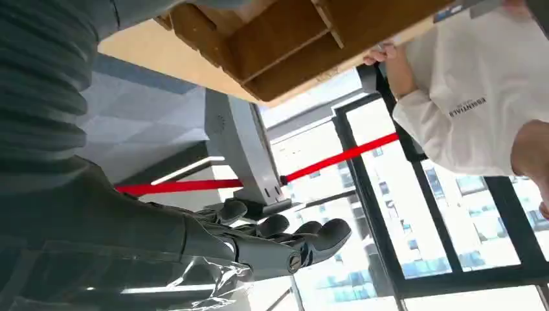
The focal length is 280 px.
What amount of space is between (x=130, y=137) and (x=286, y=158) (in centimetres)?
217.0

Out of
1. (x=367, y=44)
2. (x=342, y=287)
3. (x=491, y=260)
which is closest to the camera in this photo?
(x=367, y=44)

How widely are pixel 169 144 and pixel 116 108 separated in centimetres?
112.2

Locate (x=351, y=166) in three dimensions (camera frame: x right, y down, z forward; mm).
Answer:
(962, 106, 3516)

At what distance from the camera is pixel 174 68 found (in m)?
0.427

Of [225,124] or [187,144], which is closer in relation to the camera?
[225,124]

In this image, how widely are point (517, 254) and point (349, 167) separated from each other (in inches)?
74.84

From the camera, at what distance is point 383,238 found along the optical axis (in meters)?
3.371

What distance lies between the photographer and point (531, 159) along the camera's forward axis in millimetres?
753

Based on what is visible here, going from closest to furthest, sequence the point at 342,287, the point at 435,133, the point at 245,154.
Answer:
the point at 435,133 < the point at 245,154 < the point at 342,287

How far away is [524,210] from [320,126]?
2363 mm

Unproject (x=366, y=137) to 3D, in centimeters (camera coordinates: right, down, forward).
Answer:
(114.0, -25.1, 350.9)

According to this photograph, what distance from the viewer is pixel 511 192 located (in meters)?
2.780

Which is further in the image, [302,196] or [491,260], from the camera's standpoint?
[302,196]

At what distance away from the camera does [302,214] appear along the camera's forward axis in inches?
160.16

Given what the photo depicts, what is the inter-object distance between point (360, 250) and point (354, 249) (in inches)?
3.39

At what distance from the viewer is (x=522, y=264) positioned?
2.772 m

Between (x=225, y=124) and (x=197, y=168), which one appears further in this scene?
(x=197, y=168)

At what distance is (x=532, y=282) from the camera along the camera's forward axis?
108.04 inches

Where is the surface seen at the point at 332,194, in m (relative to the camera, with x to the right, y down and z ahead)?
(0.783, 0.505, 3.831)

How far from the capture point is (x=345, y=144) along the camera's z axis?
363.8cm

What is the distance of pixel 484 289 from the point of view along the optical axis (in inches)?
116.31

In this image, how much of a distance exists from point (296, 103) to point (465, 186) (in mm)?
2056
